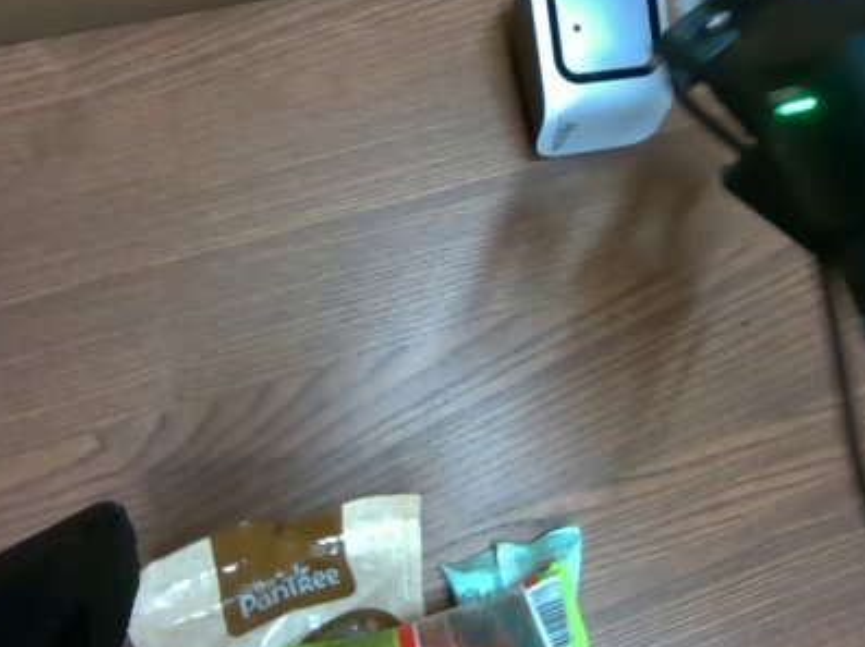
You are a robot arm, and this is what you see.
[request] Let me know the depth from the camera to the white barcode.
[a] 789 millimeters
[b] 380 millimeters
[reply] b
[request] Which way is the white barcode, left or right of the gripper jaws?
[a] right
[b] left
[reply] a
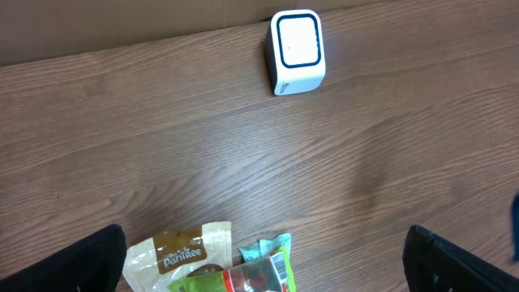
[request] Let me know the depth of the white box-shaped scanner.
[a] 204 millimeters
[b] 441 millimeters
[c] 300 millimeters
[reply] b
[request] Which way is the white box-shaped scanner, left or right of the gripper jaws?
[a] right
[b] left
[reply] a
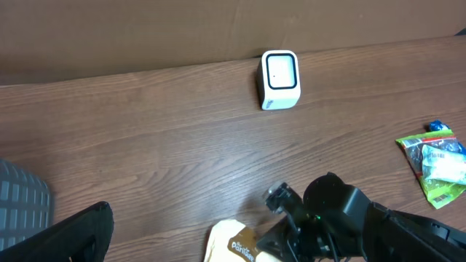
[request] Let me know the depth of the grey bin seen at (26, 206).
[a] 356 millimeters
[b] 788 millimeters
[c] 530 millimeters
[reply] a
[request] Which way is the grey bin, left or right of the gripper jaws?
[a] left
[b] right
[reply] a
